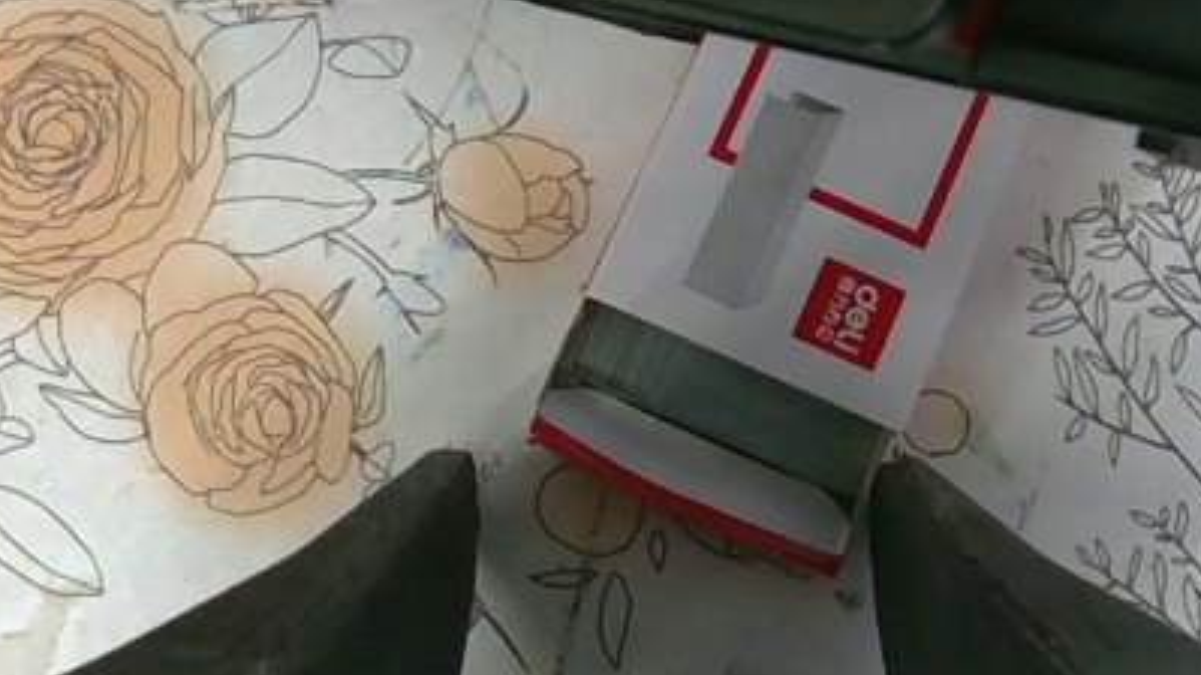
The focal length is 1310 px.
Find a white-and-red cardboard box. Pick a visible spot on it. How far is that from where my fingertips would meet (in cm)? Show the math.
Where the fingertips would meet: at (670, 489), depth ~ 14.9 cm
White-and-red cardboard box: at (793, 251), depth ~ 14.6 cm
Forward = object depth - fingertip depth = 14.6 - 14.9 = -0.3 cm
Right of the fingertips ~ 1.4 cm
Down from the fingertips ~ -2.7 cm
Distance = sqrt(forward**2 + right**2 + down**2) = sqrt((-0.3)**2 + 1.4**2 + (-2.7)**2) = 3.1 cm
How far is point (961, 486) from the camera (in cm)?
15.4
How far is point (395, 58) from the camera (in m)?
0.161
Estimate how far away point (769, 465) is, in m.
0.144
